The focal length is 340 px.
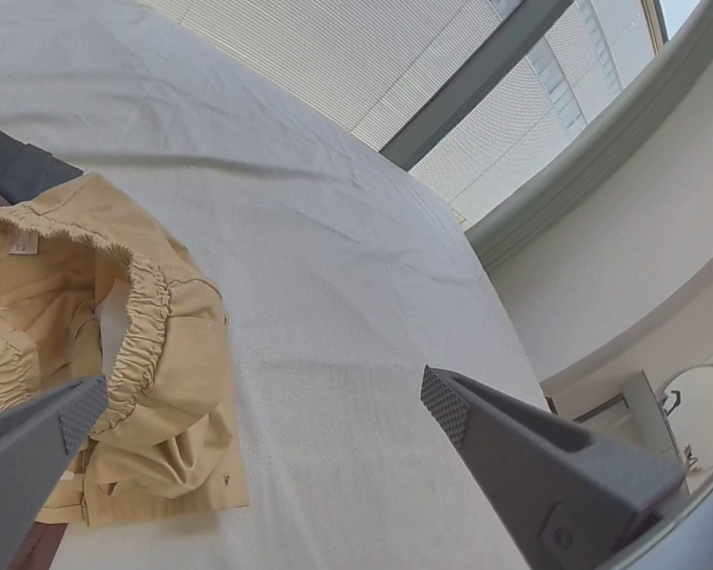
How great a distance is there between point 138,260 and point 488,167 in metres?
1.87

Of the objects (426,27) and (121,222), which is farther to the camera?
(426,27)

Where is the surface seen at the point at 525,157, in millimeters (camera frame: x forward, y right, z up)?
(1751, 956, 637)

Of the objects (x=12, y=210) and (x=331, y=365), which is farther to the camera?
(x=331, y=365)

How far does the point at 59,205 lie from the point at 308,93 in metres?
1.24

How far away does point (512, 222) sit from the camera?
6.333ft

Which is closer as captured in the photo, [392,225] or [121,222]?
[121,222]

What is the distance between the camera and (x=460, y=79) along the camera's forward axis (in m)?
1.33

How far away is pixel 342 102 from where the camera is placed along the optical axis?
1283 millimetres

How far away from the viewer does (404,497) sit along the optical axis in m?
0.45

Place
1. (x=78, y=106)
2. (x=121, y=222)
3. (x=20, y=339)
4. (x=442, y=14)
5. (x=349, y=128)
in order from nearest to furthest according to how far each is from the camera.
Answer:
(x=20, y=339) → (x=121, y=222) → (x=78, y=106) → (x=442, y=14) → (x=349, y=128)

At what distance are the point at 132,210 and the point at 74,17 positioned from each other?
618 millimetres

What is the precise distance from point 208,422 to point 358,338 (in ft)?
1.05

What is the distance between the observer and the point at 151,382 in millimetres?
155

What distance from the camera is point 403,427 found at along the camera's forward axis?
52.3cm

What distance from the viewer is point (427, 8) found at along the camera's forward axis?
1.05 m

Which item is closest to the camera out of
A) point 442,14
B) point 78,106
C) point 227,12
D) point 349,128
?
point 78,106

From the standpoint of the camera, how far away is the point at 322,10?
95.1cm

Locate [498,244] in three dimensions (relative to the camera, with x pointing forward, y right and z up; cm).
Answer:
(205.7, 86.1, 21.5)

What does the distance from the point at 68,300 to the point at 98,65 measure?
0.47 metres

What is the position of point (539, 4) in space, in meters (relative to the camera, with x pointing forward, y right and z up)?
(1.087, 0.863, 1.079)

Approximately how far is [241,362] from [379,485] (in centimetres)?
24.4

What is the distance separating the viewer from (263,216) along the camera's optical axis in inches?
20.66
